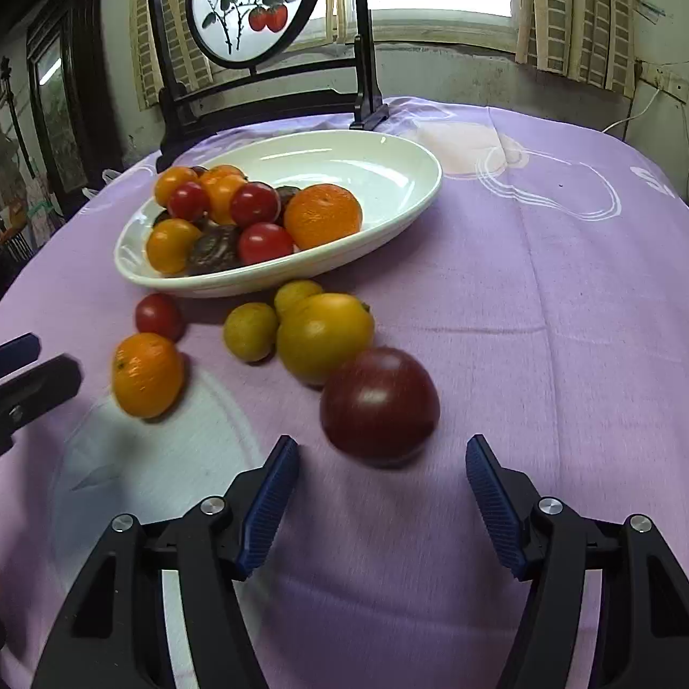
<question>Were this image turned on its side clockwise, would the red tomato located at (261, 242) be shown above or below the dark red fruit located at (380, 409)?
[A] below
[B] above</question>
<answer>B</answer>
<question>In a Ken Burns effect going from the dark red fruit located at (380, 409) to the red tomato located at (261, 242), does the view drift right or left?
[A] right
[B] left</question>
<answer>B</answer>
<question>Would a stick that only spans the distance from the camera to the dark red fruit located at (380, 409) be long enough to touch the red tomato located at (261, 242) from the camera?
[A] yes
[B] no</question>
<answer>B</answer>
